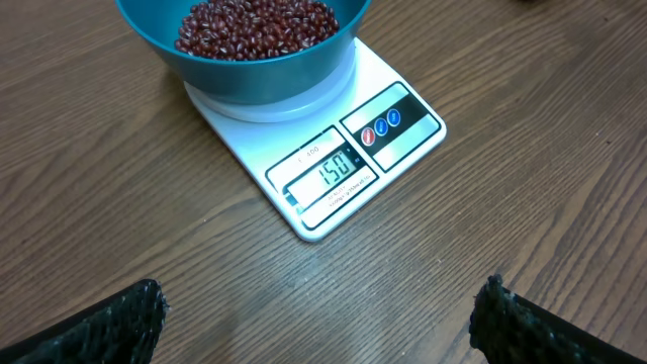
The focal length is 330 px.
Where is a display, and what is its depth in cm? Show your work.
Position in the image: (336, 167)
Edge pixels: (295, 198), (348, 159)
Size in pixels = √((348 - 295)² + (198 - 159)²) = 66 px
Physical size ≈ 5.0 cm
Depth = focal length · physical size / size in pixels = 330 · 5.0 / 66 = 25.0 cm
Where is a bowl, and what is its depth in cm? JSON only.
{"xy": [250, 82], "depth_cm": 19.5}
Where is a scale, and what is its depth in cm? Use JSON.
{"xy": [327, 145], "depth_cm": 25.2}
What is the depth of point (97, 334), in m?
0.07
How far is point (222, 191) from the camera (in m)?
0.26
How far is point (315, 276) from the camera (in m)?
0.23
